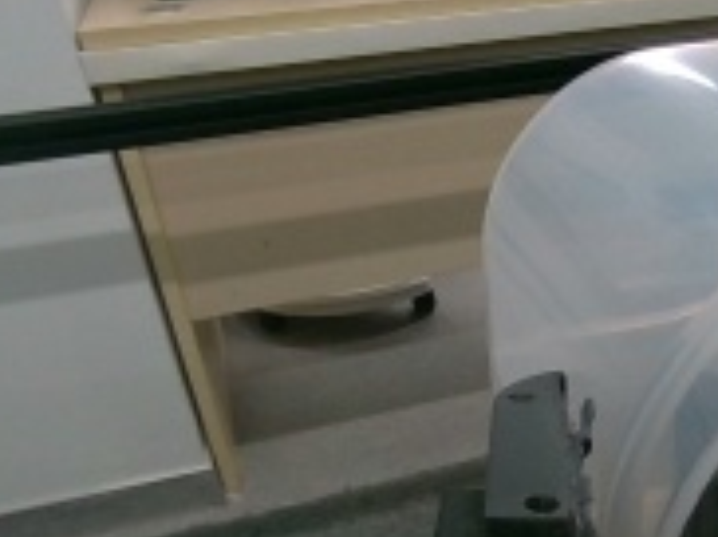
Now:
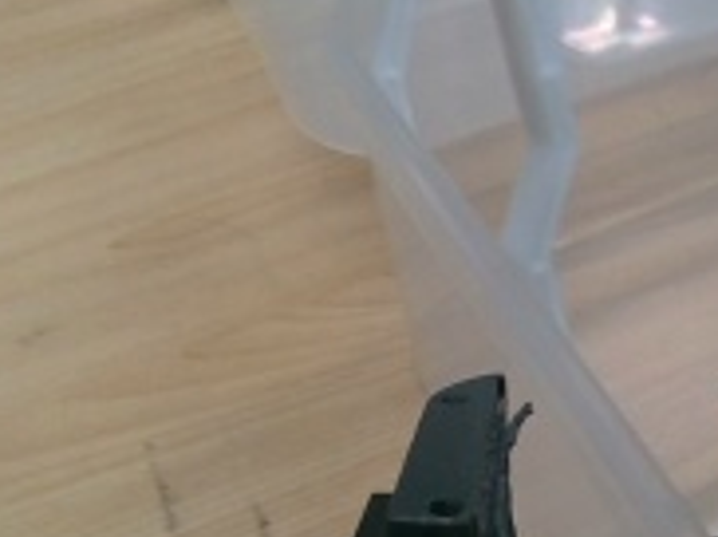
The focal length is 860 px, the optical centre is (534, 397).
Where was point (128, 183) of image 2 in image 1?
out of view
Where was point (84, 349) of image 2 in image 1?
out of view
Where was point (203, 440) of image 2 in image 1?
out of view
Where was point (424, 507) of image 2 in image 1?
on the gripper
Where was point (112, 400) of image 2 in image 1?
out of view
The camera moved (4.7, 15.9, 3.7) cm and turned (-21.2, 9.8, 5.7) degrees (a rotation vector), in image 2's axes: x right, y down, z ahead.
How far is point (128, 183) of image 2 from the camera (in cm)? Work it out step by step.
Match in image 1: out of view, so can't triangulate
Depth ≈ 29.2 cm
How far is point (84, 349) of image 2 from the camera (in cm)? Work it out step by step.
Match in image 1: out of view, so can't triangulate
Depth ≈ 25.1 cm
